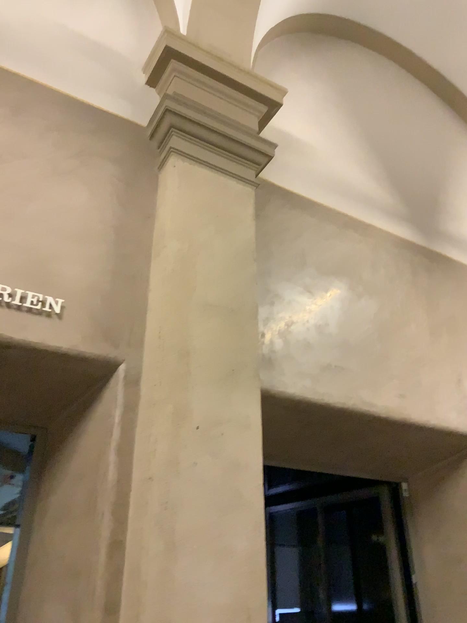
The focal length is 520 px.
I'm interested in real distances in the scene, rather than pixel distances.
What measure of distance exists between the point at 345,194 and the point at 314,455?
1.91 m

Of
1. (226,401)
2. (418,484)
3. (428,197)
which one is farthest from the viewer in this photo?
(428,197)

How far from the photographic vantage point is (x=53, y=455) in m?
2.45

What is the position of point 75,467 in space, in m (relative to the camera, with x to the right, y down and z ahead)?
(-0.69, 0.71, 2.26)

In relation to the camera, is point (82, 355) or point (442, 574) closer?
point (82, 355)

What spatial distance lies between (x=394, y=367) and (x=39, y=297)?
221cm

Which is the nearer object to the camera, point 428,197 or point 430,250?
point 430,250

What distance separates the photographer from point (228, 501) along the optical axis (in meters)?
2.14

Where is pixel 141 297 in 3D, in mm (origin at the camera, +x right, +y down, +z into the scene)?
(-453, -40, 2570)

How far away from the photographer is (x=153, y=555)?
1.91 m

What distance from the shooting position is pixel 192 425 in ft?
7.25

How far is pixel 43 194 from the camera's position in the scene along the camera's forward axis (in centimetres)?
251

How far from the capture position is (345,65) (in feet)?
15.9

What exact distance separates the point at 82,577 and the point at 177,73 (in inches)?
105

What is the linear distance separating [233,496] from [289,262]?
155 cm

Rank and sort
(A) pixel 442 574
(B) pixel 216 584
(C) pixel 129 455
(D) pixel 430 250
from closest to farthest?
(B) pixel 216 584 < (C) pixel 129 455 < (A) pixel 442 574 < (D) pixel 430 250

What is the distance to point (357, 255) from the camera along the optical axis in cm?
366

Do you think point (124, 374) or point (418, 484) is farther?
point (418, 484)

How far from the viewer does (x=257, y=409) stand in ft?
8.04

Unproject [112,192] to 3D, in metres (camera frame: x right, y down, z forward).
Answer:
(-0.64, -0.60, 2.74)

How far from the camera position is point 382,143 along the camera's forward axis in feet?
14.9

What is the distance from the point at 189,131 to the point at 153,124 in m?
0.21

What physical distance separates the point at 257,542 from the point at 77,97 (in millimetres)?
2477
